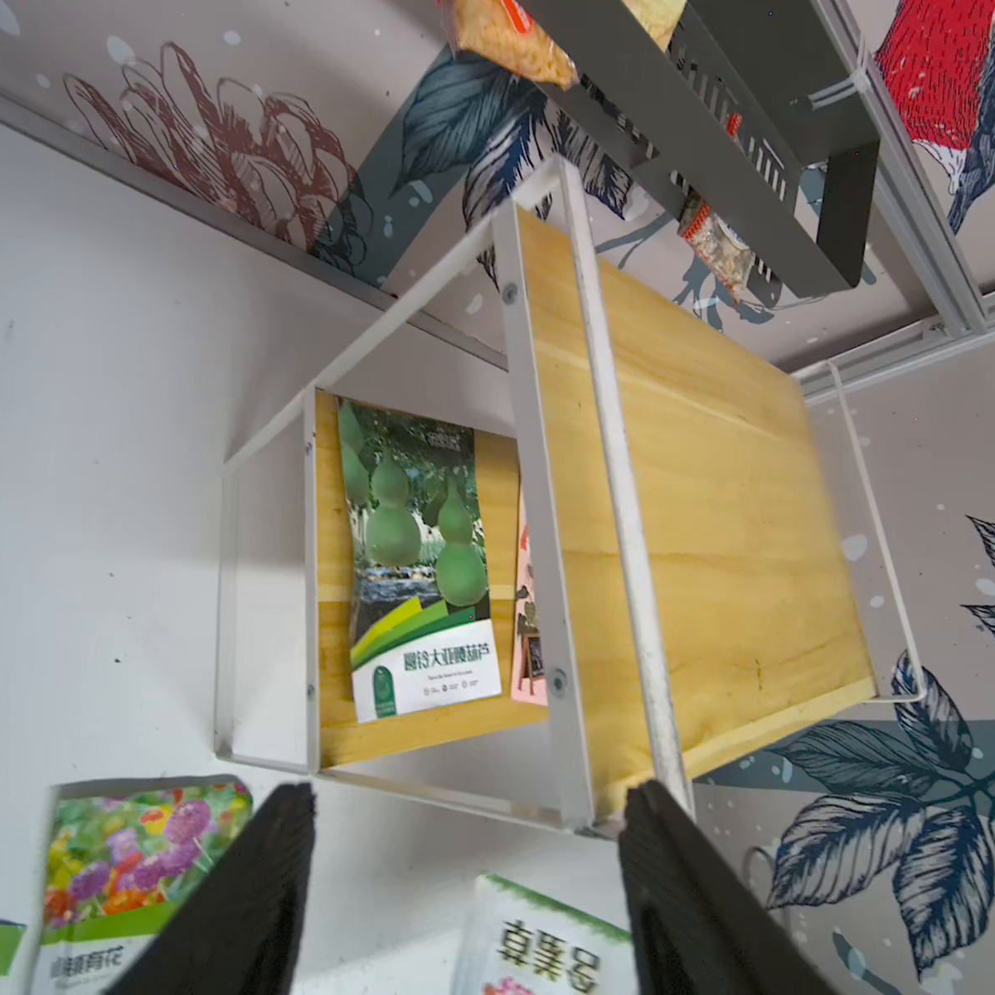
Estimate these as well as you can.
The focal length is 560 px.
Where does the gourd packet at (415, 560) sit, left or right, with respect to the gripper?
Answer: left
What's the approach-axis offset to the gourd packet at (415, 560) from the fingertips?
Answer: 9.1 inches
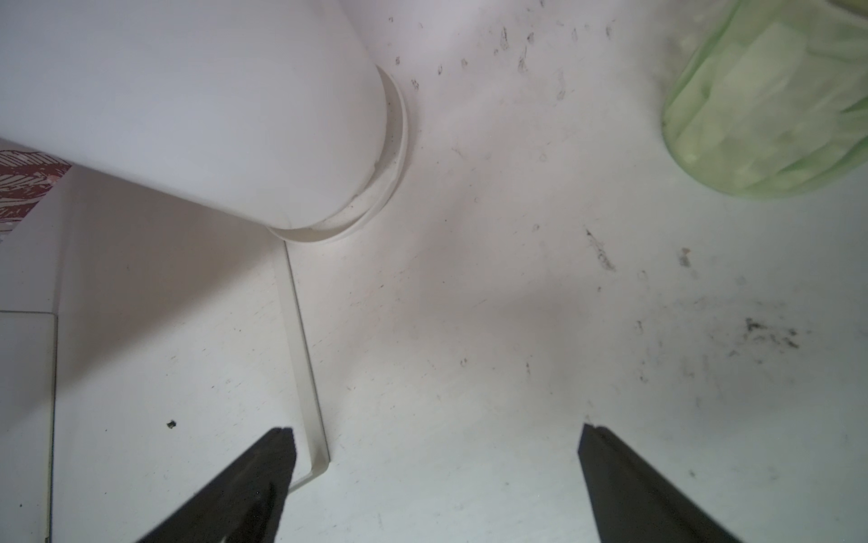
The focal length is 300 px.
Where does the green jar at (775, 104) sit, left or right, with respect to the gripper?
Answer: right
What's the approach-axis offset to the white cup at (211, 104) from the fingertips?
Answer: 1.5 inches
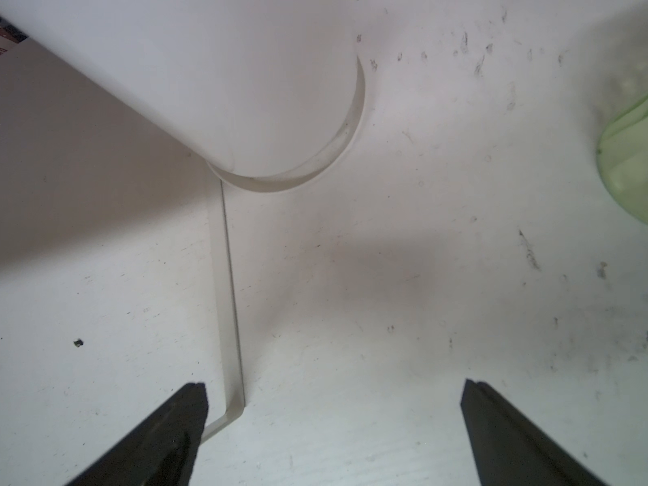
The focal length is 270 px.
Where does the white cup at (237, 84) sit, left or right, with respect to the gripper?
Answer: left
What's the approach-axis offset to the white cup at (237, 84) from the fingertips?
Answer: 1.7 inches
